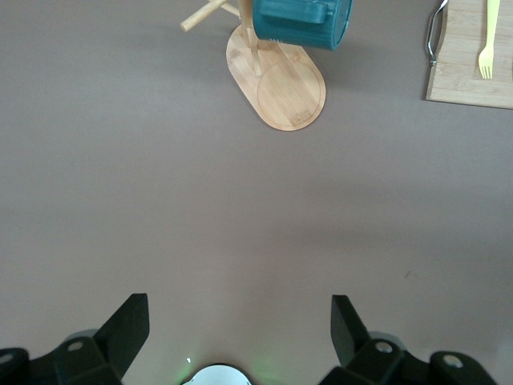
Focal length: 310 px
TCP correction for the small handle at (301, 14): right: 5.4 centimetres; up: 23.5 centimetres
the small handle at (301, 14) forward distance from tips along the gripper's axis: 17.4 centimetres
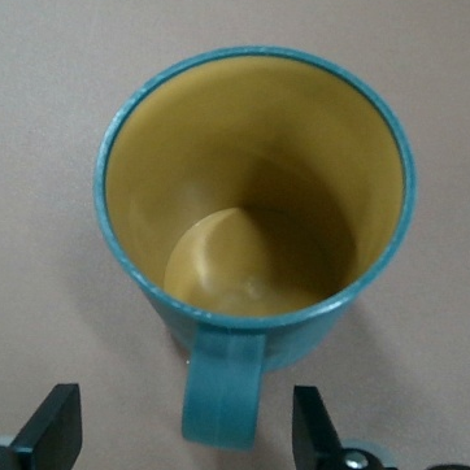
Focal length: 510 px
TCP correction for the cup at (255, 172): right: 2.5 centimetres; up: 8.4 centimetres
the cup at (255, 172) forward distance from tips along the gripper's axis: 4.5 centimetres
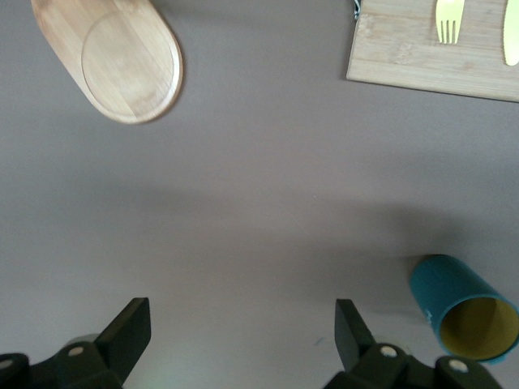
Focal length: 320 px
the cup at (487, 314) forward distance from tips along the gripper's axis: 18.8 centimetres
